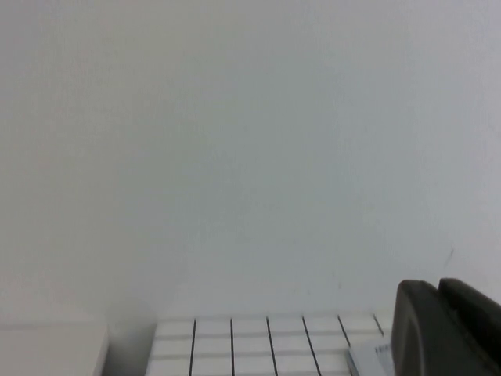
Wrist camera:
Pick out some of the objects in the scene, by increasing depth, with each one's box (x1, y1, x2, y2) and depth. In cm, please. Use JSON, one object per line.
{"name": "white cabinet", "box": [0, 324, 108, 376], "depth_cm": 58.0}
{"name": "white slatted rack", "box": [146, 312, 392, 376], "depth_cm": 58.6}

